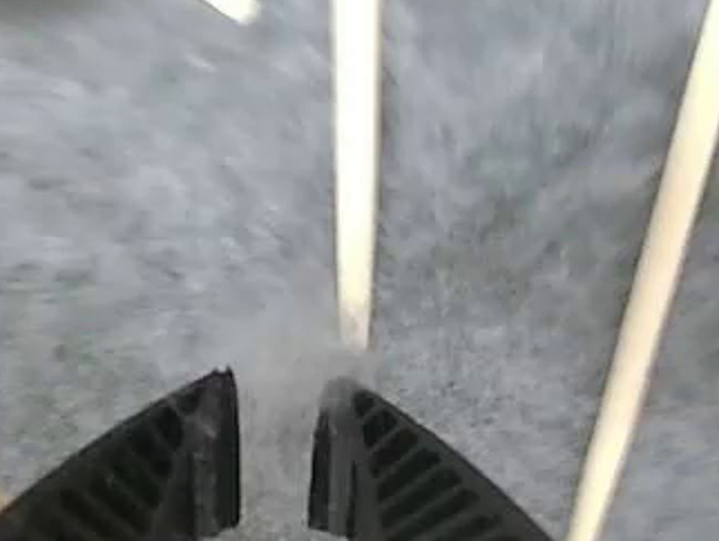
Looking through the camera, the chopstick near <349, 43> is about 14.2 cm away.
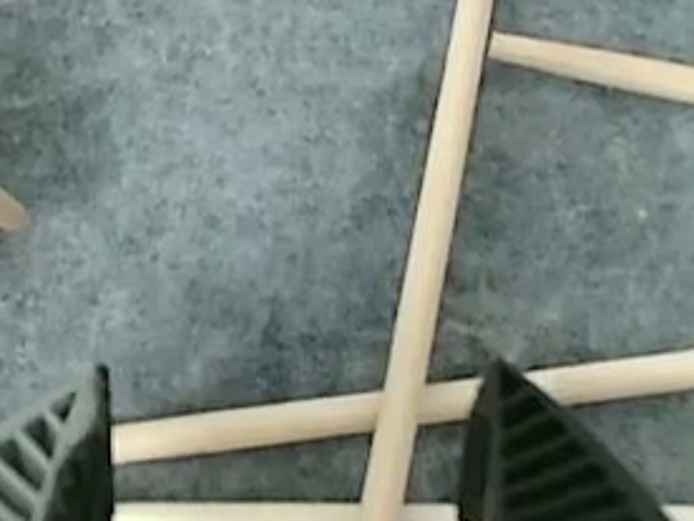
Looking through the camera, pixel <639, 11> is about 19.5 cm away.
